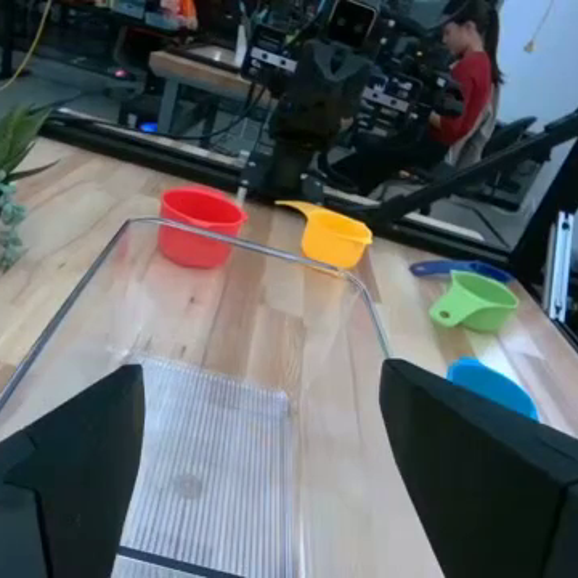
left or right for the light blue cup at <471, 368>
right
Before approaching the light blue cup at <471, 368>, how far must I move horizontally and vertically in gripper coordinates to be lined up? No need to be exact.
right: 19 centimeters; down: 14 centimeters
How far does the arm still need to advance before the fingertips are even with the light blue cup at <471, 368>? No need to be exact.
27 centimeters
